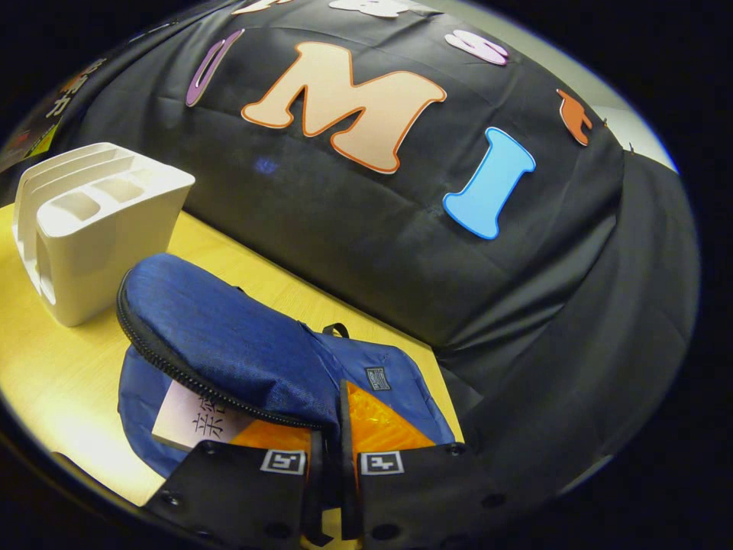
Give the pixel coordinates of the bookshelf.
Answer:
[99,221]

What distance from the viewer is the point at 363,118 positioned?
410 mm

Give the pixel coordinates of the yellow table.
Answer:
[38,367]

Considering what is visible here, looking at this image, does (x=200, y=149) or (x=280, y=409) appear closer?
(x=280, y=409)

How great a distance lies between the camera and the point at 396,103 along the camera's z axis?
0.390 meters

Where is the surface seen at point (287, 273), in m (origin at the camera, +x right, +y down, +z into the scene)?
(-0.191, -0.006, 0.569)

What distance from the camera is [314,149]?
44.7cm

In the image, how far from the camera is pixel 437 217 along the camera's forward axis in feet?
1.673

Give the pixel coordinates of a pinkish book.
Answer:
(191,422)

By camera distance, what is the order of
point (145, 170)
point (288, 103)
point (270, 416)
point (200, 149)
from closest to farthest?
point (270, 416), point (145, 170), point (288, 103), point (200, 149)

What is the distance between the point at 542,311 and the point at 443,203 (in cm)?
48.4

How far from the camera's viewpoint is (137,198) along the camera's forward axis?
0.156 m

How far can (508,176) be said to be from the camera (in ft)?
1.520

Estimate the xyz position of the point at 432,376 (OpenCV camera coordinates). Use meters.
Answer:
(0.165, 0.272, 0.526)

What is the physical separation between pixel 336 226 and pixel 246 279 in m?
0.233

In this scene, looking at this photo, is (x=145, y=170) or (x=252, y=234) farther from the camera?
(x=252, y=234)

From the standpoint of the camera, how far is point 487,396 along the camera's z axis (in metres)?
0.700

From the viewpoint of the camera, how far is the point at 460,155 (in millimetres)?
448

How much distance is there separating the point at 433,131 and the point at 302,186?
12.61 inches

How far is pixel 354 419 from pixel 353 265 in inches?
18.93
